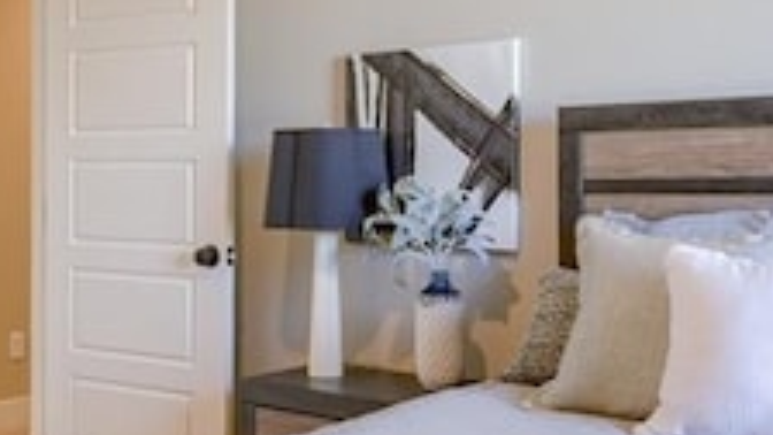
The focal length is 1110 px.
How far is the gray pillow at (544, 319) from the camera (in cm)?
252.6
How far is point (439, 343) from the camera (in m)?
2.979
